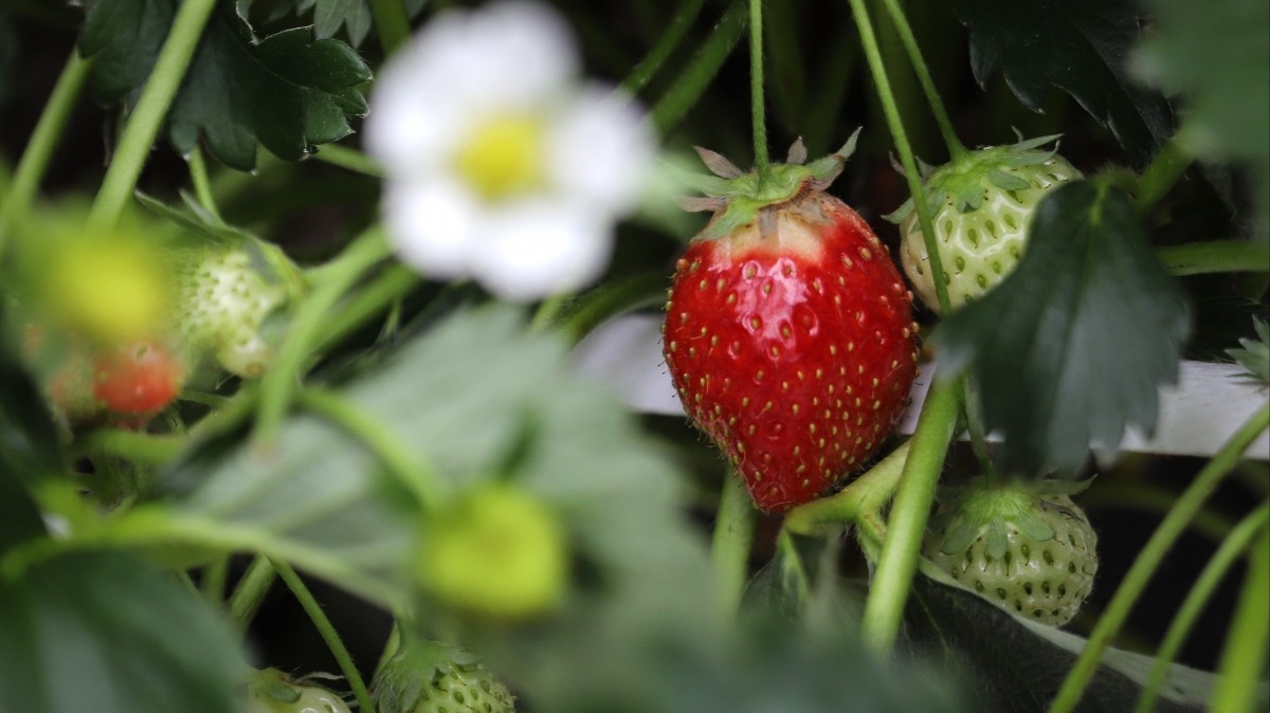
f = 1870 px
Operator: The yellow flower center at (502, 157) and the strawberry calyx at (758, 186): which one is nearer to the camera?
Robot: the yellow flower center
